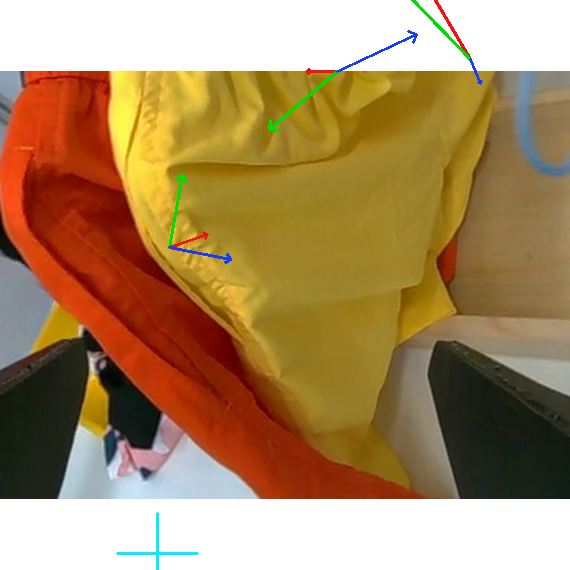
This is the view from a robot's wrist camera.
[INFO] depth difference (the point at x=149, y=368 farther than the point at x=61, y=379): 13.8 centimetres.
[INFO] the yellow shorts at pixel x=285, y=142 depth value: 29.3 centimetres.
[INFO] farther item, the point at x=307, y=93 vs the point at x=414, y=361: The point at x=414, y=361.
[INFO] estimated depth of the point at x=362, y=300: 37.9 centimetres.
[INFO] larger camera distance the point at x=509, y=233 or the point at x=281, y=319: The point at x=509, y=233.
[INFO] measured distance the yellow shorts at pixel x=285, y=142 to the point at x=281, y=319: 8.7 centimetres.
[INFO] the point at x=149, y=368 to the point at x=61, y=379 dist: 13.9 centimetres.
